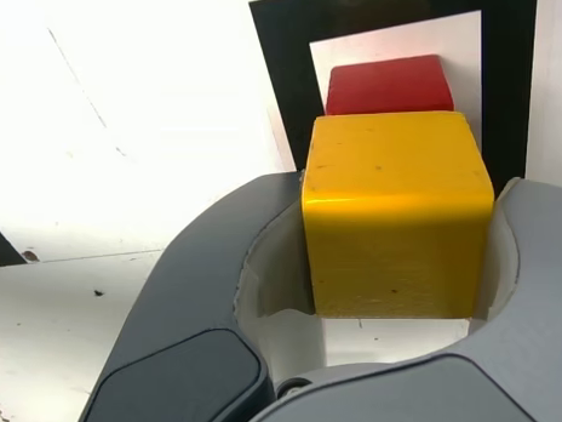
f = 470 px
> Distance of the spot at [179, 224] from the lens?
243 millimeters.
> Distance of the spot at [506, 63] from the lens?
169 millimeters.
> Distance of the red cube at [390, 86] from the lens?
155 millimeters.
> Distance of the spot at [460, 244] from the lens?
97 millimeters.
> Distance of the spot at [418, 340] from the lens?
277 millimeters.
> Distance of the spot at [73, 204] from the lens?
244 millimeters.
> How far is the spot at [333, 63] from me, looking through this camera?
179 millimeters.
